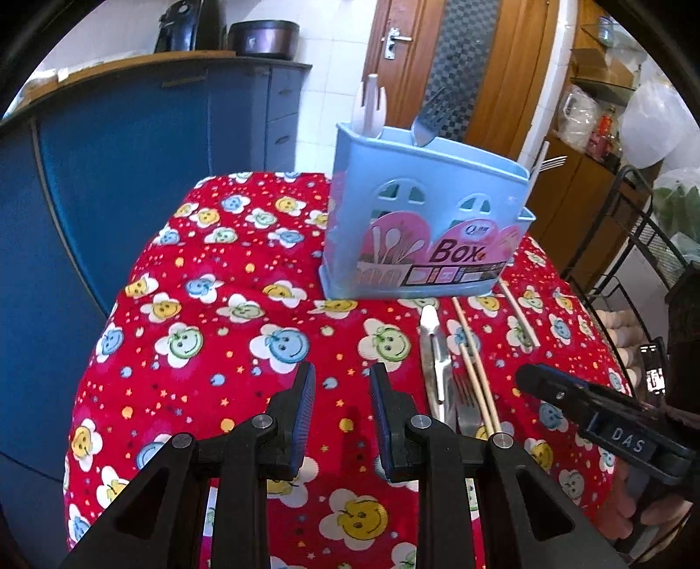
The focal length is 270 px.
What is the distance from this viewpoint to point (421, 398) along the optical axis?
0.18 metres

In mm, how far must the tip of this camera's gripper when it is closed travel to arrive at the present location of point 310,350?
54

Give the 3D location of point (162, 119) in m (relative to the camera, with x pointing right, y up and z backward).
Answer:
(-0.385, 0.380, -0.375)

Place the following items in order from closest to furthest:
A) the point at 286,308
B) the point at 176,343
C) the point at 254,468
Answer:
the point at 254,468 → the point at 176,343 → the point at 286,308

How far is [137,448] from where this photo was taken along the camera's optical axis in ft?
0.37

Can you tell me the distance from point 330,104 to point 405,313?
4.386 feet

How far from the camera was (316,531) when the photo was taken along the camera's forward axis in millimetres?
107

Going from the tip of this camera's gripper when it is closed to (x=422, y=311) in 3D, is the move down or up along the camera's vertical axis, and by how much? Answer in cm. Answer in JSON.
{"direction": "up", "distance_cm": 2.5}

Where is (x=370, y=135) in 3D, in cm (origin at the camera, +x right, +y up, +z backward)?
(1.9, 12.2, -17.4)

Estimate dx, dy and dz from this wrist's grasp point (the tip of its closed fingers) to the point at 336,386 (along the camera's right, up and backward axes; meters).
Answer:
(-0.005, -0.023, -0.044)

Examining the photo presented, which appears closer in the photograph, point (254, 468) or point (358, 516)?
point (254, 468)

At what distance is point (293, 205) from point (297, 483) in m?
0.31

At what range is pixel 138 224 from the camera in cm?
43.8

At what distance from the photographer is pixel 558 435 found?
0.15 meters

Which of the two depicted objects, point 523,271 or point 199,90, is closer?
point 523,271

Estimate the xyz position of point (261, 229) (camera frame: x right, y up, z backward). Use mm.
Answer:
(-97, 81, -296)

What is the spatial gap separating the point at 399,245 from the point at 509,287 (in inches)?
7.72

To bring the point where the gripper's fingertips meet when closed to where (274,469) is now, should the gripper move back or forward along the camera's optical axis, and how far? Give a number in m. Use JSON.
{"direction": "back", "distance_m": 0.066}

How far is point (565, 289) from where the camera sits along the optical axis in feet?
1.03

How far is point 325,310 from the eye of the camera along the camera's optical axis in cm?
21.0

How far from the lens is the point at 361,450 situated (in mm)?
148

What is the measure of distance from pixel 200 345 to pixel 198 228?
180mm

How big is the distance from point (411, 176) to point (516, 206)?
103 mm

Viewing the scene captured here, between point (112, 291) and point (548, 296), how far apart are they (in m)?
0.76

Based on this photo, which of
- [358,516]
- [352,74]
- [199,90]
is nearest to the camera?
[358,516]

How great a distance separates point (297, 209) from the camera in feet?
1.09
